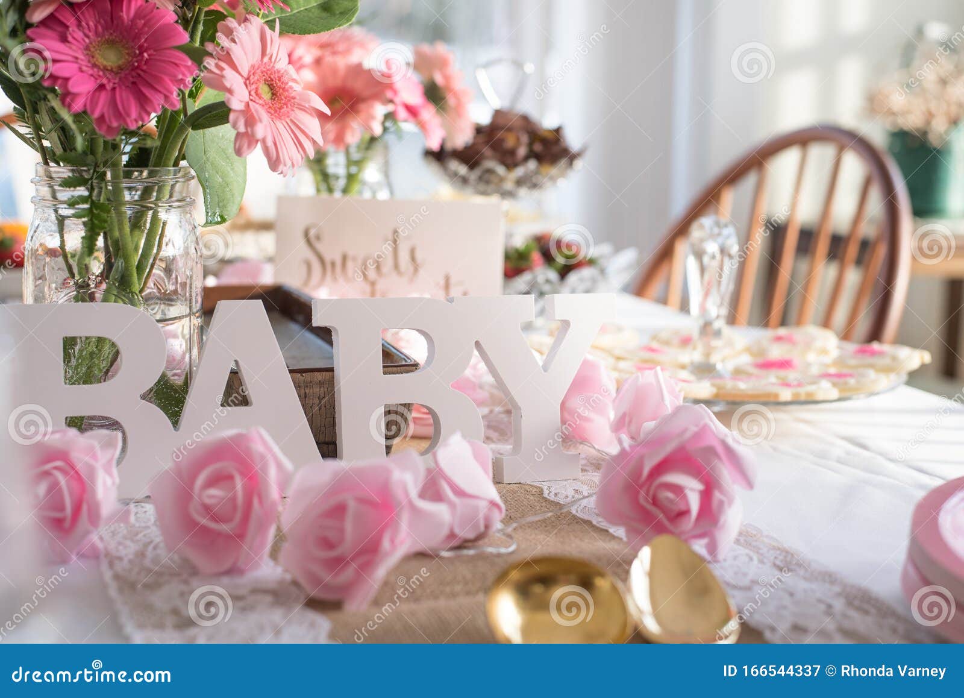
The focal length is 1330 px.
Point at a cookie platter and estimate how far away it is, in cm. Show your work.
Pixel: (758, 363)
Opposite edges: (535, 351), (928, 363)
Span in pixels = sqrt((928 - 535)**2 + (363 - 351)**2) = 393 px
Actual span ~ 27.8 cm
Depth = focal length * actual span / span in pixels = 1330 * 27.8 / 393 = 94.1 cm
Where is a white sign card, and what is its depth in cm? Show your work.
Pixel: (390, 247)
Opposite edges: (279, 243), (504, 252)
Span in pixels = sqrt((504 - 279)**2 + (252 - 243)**2) = 225 px
Actual span ~ 18.0 cm
Depth = focal length * actual span / span in pixels = 1330 * 18.0 / 225 = 106.4 cm
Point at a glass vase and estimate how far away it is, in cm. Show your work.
Pixel: (120, 267)
Opposite edges: (91, 170), (173, 423)
Span in pixels = sqrt((173 - 91)**2 + (423 - 170)**2) = 266 px
Actual span ~ 14.2 cm
Depth = focal length * actual span / span in pixels = 1330 * 14.2 / 266 = 71.0 cm
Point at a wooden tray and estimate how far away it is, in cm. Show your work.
Pixel: (309, 360)
Opposite edges: (205, 287), (398, 437)
Span in pixels = sqrt((398 - 205)**2 + (437 - 287)**2) = 244 px
Actual span ~ 14.8 cm
Depth = focal length * actual span / span in pixels = 1330 * 14.8 / 244 = 80.7 cm
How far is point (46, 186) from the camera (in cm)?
69.5
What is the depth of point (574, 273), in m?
1.297
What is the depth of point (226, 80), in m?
0.652
